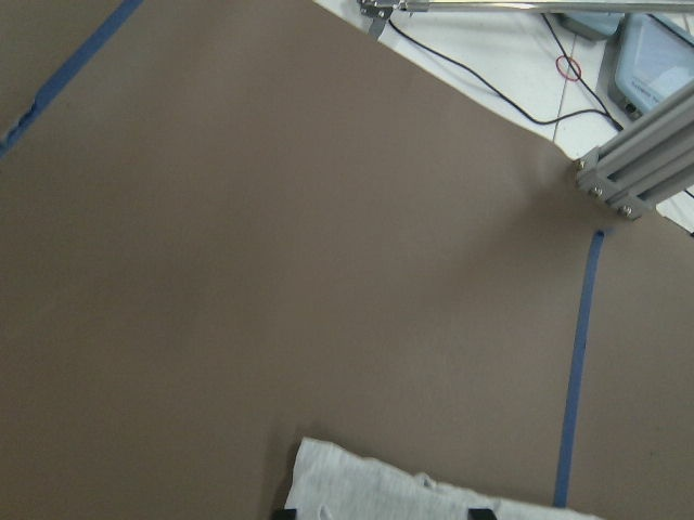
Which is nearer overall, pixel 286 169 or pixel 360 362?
pixel 360 362

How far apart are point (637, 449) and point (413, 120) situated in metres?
0.306

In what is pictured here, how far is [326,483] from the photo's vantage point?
0.934 ft

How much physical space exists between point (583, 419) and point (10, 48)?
46.6 centimetres

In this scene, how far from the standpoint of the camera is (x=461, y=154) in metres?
0.429

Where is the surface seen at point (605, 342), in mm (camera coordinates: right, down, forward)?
(205, 64, 401)

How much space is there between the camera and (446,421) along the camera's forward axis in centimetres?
32.6

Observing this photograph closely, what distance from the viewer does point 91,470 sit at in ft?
0.821

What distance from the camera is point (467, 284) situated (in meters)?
0.376

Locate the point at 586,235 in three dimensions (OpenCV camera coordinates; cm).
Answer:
(20.8, -2.4, 44.0)

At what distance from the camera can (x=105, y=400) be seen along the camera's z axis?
26.5 cm

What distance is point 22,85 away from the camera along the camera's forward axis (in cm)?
31.8

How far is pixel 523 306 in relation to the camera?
387 millimetres

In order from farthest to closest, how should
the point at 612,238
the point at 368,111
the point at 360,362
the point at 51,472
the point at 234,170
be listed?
the point at 612,238
the point at 368,111
the point at 234,170
the point at 360,362
the point at 51,472

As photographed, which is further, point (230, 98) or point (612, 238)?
point (612, 238)

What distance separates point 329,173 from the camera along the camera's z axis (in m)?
0.373

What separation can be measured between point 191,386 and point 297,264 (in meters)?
0.101

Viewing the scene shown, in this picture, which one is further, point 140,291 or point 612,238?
point 612,238

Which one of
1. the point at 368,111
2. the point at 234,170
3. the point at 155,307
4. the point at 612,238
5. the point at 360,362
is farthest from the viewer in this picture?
the point at 612,238

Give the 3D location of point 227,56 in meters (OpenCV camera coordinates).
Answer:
(-0.091, -0.157, 0.383)

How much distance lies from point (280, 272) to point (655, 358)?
317mm

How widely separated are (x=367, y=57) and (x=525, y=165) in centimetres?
16.8
